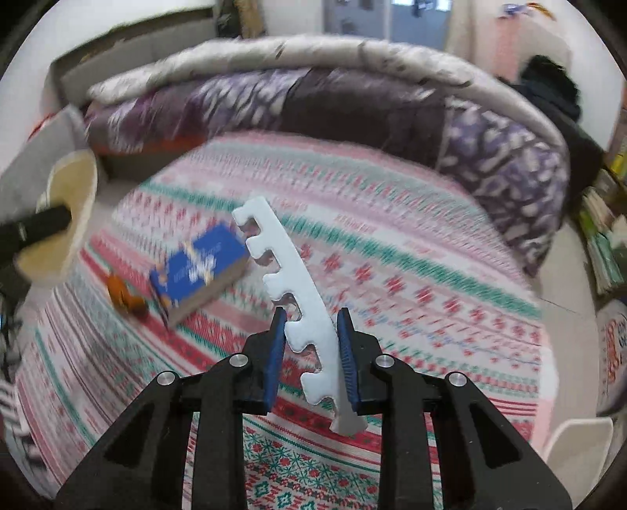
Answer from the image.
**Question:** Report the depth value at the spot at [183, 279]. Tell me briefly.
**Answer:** Approximately 7.6 inches.

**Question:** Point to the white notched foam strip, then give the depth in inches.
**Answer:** [290, 283], 4.7 inches

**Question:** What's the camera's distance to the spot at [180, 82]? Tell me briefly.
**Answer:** Maybe 19.4 inches.

